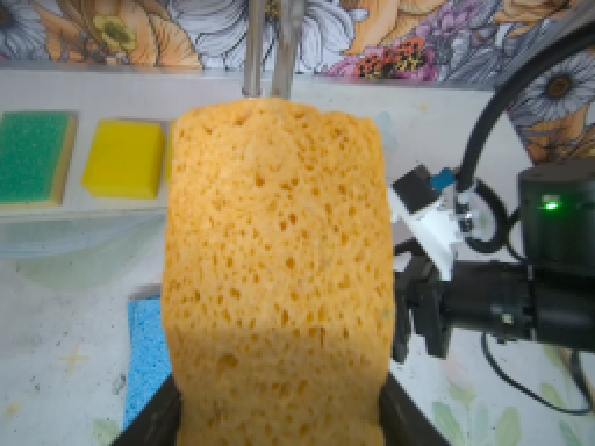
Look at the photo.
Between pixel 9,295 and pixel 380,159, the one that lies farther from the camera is pixel 9,295.
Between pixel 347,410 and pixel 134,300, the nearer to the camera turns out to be pixel 347,410.
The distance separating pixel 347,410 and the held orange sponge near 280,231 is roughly 5 cm.
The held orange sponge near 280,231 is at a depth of 7 cm.
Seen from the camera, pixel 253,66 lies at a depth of 34 cm.
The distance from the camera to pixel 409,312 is 22 cm.
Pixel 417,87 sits 57 cm from the camera.
